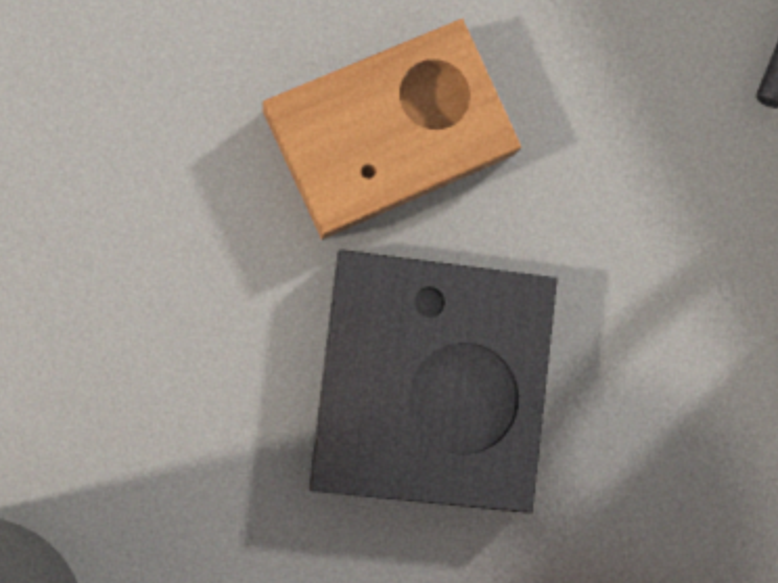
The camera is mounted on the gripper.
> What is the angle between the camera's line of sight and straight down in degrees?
7
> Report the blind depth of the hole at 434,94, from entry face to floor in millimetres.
8
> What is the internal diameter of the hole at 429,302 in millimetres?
9
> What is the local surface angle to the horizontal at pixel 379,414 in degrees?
0
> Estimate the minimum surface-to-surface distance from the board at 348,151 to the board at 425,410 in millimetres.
5
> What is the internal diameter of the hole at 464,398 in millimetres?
32
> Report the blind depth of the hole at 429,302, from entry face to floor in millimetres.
8
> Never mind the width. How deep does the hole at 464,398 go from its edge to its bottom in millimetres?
5
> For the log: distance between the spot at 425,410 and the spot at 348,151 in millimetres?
76
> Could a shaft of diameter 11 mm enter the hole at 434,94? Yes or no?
yes
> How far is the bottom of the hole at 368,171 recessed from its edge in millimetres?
6
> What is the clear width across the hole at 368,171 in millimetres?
4
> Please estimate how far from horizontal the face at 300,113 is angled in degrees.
0
